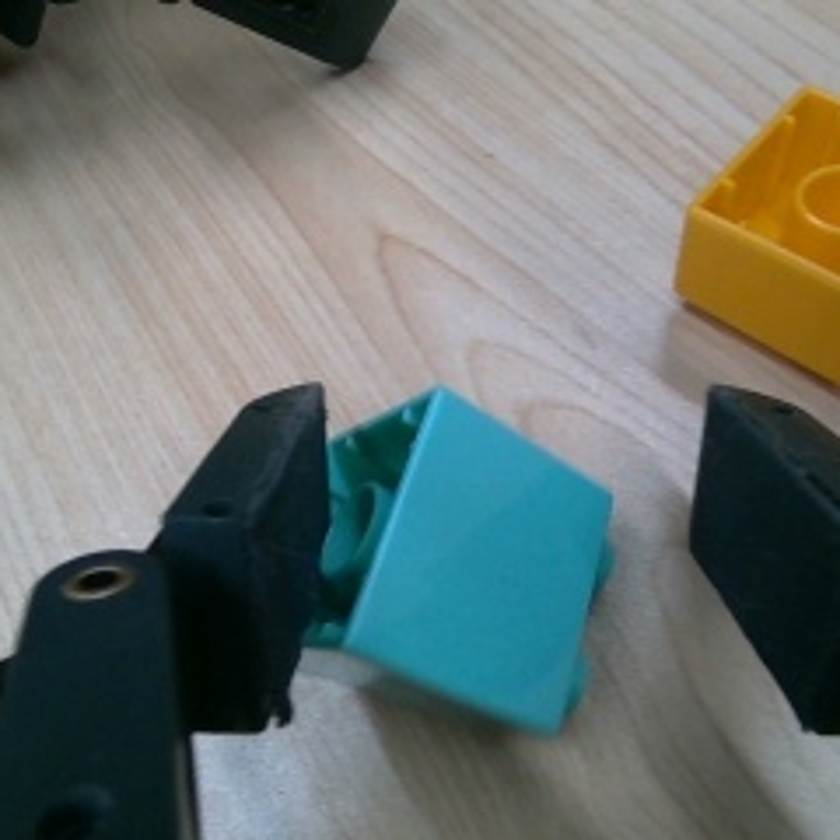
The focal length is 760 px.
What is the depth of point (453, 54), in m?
0.166
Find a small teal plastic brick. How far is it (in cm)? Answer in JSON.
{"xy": [463, 551], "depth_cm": 7.7}
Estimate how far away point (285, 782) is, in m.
0.099
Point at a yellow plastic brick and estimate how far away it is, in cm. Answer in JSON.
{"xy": [834, 215], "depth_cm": 11.0}
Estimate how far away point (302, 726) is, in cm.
10.2
